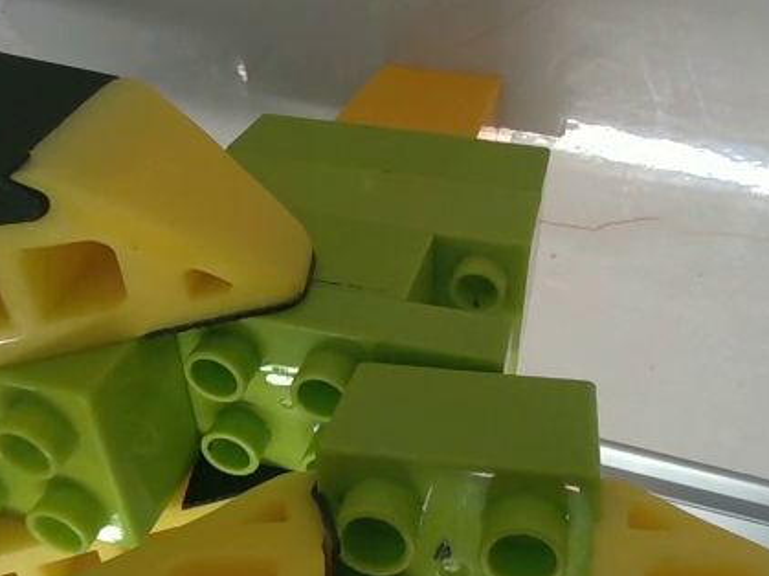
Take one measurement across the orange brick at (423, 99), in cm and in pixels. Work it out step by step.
True size ≈ 3.4 cm
Edge pixels: (359, 92), (497, 107)
Size in the image = √((497 - 359)² + (107 - 92)²) = 139 px
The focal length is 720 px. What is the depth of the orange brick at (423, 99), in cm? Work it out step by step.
Depth = focal length · true size / size in the image = 720 · 3.4 / 139 = 17.6 cm
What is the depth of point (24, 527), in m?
0.103
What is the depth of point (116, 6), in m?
0.194
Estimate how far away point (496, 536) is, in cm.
7.7
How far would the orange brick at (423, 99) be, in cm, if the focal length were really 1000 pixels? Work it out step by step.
Depth = focal length · true size / size in the image = 1000 · 3.4 / 139 = 24.5 cm
